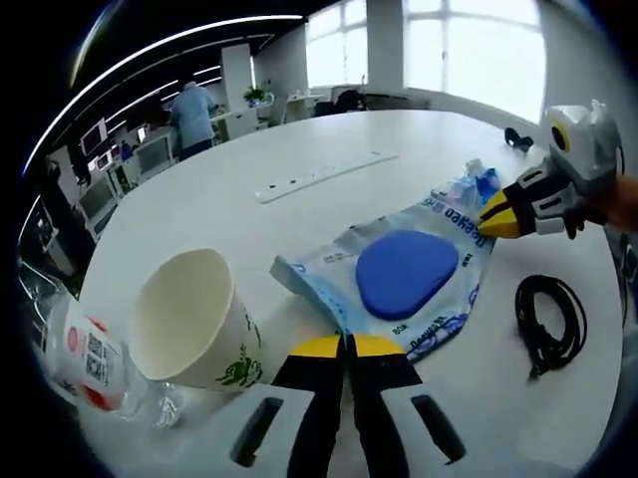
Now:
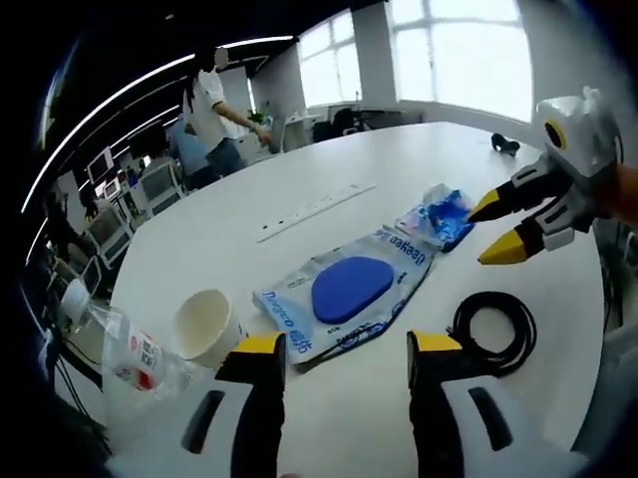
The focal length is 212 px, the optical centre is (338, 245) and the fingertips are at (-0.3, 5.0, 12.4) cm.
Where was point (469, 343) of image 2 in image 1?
[538, 329]
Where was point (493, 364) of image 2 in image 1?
[556, 354]
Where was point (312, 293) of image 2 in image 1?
[357, 275]
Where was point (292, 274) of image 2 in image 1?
[326, 246]
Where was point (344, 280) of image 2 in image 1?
[401, 259]
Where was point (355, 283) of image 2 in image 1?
[417, 264]
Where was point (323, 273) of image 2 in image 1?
[369, 249]
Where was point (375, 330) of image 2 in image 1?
[453, 326]
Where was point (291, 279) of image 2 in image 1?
[327, 251]
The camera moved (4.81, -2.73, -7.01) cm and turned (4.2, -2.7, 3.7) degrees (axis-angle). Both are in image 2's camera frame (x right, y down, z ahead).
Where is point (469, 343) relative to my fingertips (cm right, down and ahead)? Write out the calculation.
Same point in image 1: (538, 329)
Lens distortion: too large to triangulate
Depth by eye ≈ 16.2 cm
Right of the camera ≈ 12.8 cm
Down from the camera ≈ 9.5 cm
From the fingertips = (right, down, depth) - fingertips = (12.8, 9.5, 16.2) - (-0.3, 5.0, 12.4) = (13.1, 4.5, 3.8) cm
Between the fingers? no
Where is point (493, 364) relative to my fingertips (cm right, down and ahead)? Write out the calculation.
Same point in image 1: (556, 354)
Lens distortion: too large to triangulate
Depth by eye ≈ 14.0 cm
Right of the camera ≈ 15.2 cm
Down from the camera ≈ 11.7 cm
From the fingertips = (right, down, depth) - fingertips = (15.2, 11.7, 14.0) - (-0.3, 5.0, 12.4) = (15.5, 6.7, 1.6) cm
Between the fingers? no
